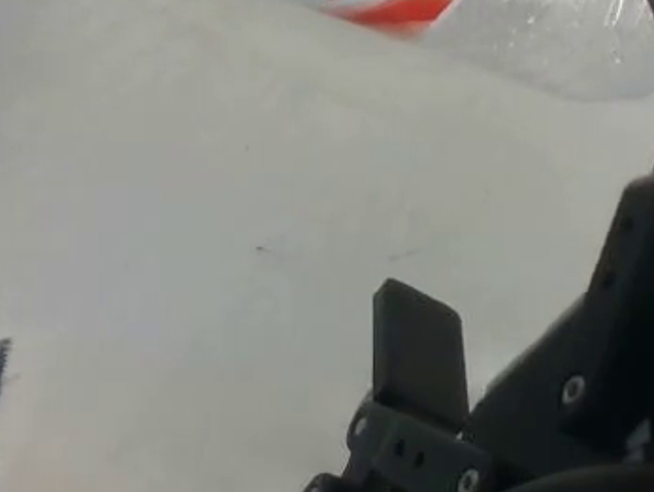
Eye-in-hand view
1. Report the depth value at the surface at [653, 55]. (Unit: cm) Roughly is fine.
36 cm.
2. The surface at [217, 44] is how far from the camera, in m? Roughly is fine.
0.37 m.
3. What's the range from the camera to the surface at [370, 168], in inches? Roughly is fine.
18 in.
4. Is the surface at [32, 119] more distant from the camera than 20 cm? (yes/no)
Yes.
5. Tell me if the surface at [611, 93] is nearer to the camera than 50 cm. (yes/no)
Yes.
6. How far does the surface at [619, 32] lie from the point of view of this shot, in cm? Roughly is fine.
34 cm.
